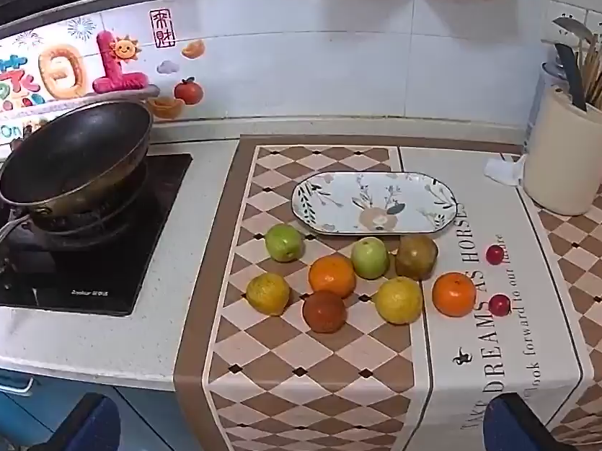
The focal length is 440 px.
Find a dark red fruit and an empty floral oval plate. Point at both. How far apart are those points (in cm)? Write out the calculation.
Dark red fruit: at (323, 312), depth ≈ 57.1 cm
Empty floral oval plate: at (373, 202), depth ≈ 75.3 cm
Offset across the image ≈ 19.5 cm
Depth offset = 75.3 - 57.1 = 18.2 cm
Total distance = sqrt(offset across the image^2 + depth offset^2) = sqrt(19.5^2 + 18.2^2) = 26.7 cm
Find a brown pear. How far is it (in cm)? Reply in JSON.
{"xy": [417, 253], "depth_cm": 61.4}
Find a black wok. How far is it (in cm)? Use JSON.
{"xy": [75, 158], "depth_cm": 78.0}
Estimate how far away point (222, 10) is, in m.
0.71
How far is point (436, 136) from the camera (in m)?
0.89
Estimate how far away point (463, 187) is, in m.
0.79
